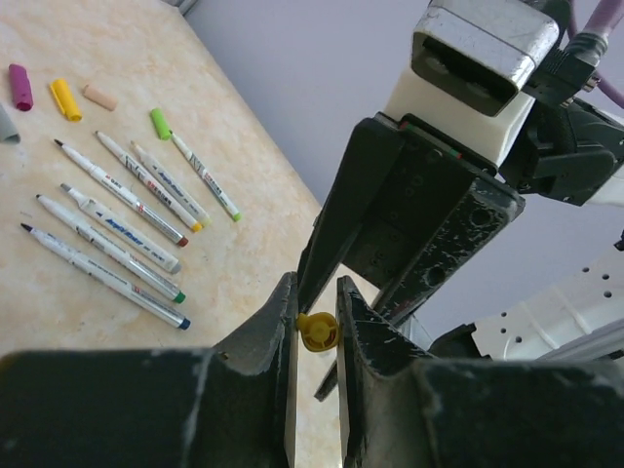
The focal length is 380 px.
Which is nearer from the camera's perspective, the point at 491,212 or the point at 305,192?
the point at 491,212

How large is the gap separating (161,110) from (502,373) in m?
0.52

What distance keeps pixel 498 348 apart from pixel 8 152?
0.51 metres

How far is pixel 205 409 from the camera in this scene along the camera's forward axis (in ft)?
0.12

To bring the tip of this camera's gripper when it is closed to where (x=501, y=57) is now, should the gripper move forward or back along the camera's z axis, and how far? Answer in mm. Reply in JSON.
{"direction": "back", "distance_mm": 28}

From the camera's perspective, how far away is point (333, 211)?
18.1cm

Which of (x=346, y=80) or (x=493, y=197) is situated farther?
(x=346, y=80)

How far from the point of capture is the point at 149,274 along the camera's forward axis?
30.4cm

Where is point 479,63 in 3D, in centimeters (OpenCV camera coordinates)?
(5.3, -5.6, 12.3)

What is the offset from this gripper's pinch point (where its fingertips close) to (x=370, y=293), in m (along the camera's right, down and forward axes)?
(0.099, 0.090, 0.555)

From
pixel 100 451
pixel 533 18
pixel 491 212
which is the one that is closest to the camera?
pixel 100 451

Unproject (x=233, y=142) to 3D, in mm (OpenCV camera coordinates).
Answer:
(-129, -142, 588)

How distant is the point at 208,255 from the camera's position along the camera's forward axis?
0.39 metres

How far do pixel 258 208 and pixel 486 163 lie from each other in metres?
0.40

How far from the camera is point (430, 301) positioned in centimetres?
80.5

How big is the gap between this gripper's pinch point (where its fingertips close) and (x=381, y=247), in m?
0.05

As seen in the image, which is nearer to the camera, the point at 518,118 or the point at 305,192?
the point at 518,118

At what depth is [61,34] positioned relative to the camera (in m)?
0.40

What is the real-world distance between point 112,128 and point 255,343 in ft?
1.23

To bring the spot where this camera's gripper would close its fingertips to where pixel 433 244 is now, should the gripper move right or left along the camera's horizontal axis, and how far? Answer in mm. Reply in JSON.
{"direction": "right", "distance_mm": 51}

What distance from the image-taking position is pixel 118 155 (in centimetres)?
35.8

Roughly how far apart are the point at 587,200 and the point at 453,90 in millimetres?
181

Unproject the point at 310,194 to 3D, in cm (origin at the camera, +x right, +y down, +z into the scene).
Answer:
(-1.3, -7.8, 74.5)

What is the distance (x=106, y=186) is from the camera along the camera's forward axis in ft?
1.07

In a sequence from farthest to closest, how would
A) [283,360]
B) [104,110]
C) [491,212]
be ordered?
[104,110], [491,212], [283,360]

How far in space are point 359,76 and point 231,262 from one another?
0.48 metres

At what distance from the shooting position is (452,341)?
486 mm
